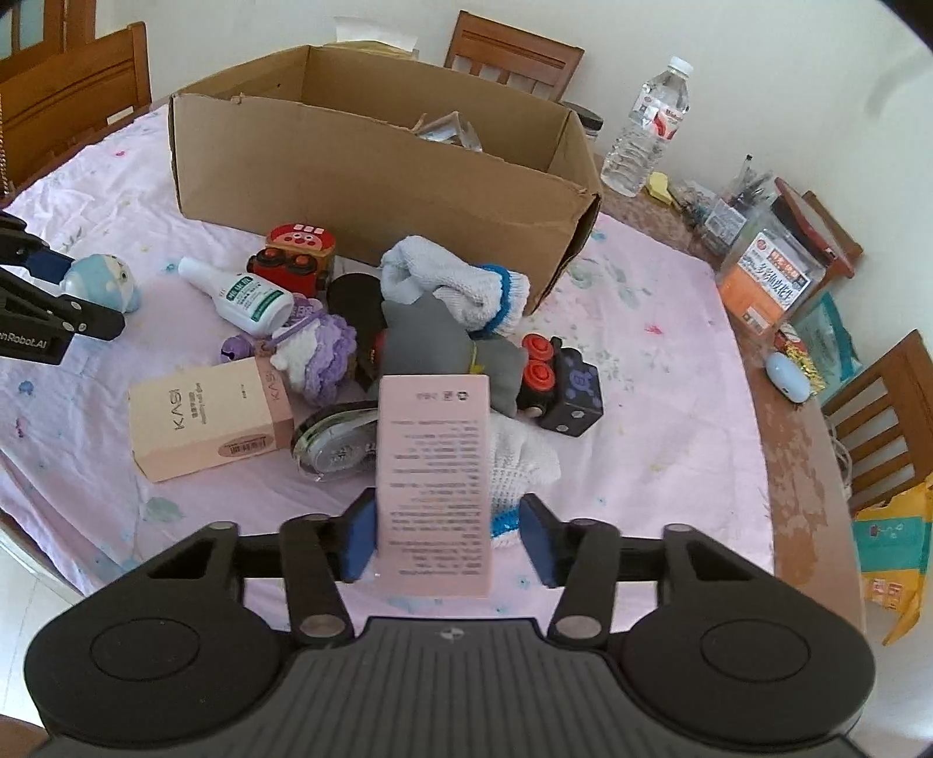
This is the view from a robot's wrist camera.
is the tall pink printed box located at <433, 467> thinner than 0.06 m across yes
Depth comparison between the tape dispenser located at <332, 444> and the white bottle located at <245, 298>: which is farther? The white bottle, by depth.
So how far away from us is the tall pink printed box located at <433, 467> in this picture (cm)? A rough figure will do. The tall pink printed box located at <433, 467> sits about 13 cm away.
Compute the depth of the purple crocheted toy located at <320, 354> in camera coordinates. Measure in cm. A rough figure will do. About 19 cm from the camera.
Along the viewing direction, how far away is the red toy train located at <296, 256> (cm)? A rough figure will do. That's 24 cm.
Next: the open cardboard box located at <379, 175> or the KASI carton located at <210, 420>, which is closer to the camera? The KASI carton, by the look of it.
